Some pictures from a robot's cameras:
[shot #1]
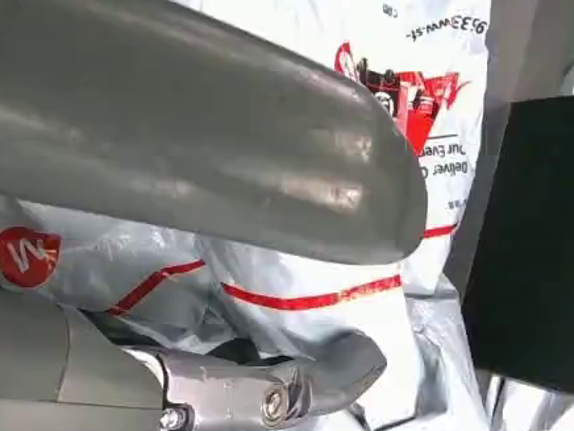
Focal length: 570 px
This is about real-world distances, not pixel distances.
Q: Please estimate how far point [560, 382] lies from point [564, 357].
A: About 0.4in
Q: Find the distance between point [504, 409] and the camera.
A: About 13.0in
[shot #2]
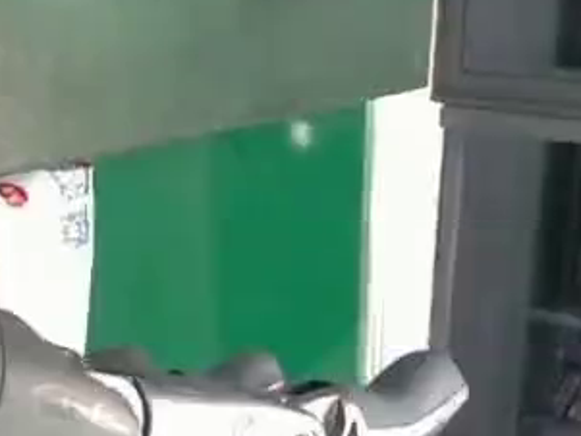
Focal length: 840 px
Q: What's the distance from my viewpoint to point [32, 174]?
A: About 16.8in
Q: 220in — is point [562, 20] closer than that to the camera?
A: Yep
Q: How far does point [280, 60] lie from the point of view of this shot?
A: About 23.5in
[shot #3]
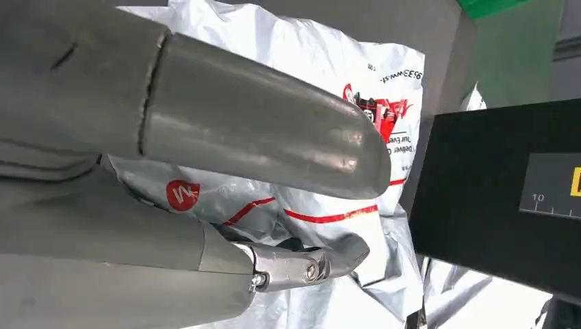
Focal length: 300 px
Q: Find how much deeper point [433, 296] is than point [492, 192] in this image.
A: About 2.9in
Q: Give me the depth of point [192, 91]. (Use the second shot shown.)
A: About 20.1in
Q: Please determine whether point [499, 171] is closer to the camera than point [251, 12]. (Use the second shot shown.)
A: Nope
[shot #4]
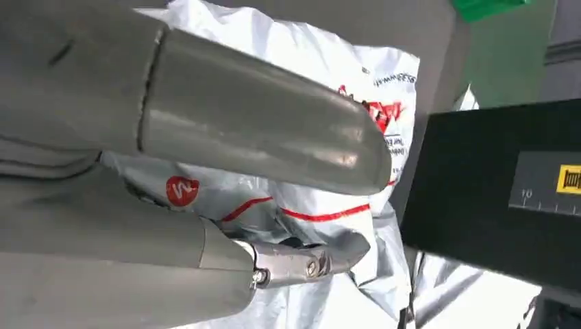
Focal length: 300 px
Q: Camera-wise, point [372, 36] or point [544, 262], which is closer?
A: Point [544, 262]
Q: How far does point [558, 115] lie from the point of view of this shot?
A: About 8.7in
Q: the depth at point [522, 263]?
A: About 8.3in
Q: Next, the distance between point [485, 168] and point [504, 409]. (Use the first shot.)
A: About 5.3in
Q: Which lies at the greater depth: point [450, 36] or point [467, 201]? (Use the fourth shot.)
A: Point [450, 36]
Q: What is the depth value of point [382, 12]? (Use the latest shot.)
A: About 10.4in
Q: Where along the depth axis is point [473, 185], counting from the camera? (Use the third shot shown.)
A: About 10.0in
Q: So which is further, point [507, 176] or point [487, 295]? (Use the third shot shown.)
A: Point [487, 295]
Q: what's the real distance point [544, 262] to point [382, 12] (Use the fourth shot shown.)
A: About 9.2in
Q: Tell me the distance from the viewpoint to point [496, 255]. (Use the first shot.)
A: About 11.7in
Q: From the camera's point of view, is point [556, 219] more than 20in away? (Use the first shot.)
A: Nope
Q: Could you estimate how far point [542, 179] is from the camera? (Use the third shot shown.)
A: About 8.5in
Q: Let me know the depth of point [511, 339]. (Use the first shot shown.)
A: About 11.0in
